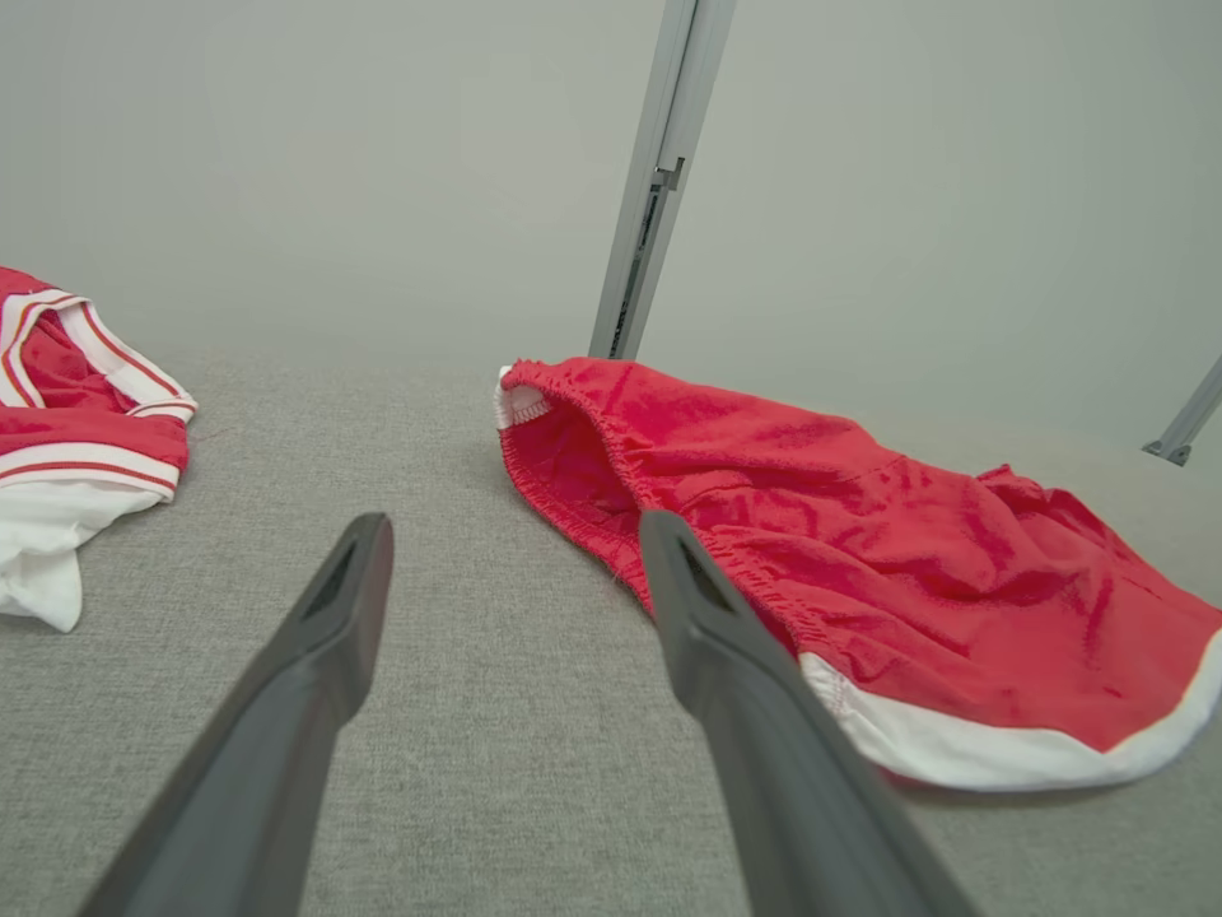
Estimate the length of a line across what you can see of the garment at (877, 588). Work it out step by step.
Physical size ≈ 31.4 cm
Edge pixels: (497, 422), (1199, 728)
Size in the image = √((1199 − 497)² + (728 − 422)²) = 766 px
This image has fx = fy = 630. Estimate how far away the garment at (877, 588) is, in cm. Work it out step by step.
Distance from the camera = focal length × physical size / size in the image = 630 × 31.4 / 766 = 25.8 cm
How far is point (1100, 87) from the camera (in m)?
0.711
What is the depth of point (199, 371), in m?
0.390
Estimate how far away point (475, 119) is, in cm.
66.5
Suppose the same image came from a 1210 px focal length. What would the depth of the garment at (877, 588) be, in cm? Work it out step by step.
Distance from the camera = focal length × physical size / size in the image = 1210 × 31.4 / 766 = 49.6 cm
